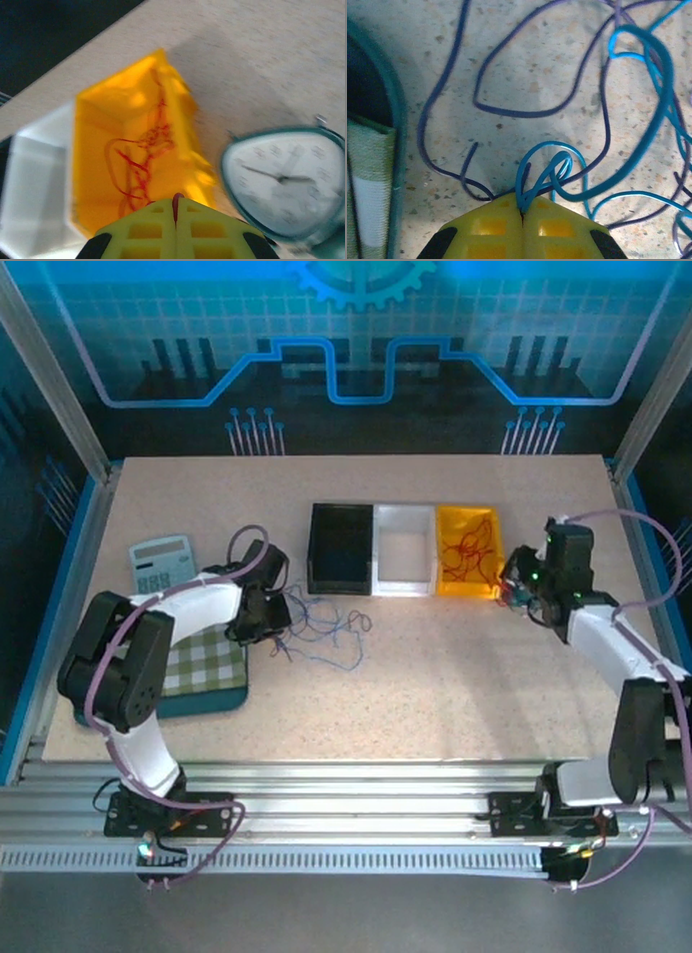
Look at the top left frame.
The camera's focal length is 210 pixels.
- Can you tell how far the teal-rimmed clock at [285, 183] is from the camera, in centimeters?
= 14.9
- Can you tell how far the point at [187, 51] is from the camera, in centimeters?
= 29.6
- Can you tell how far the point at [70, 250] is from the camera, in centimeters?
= 23.1
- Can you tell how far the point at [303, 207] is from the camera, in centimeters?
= 13.9
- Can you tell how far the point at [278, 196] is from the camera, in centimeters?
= 14.9
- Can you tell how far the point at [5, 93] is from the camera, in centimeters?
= 50.2
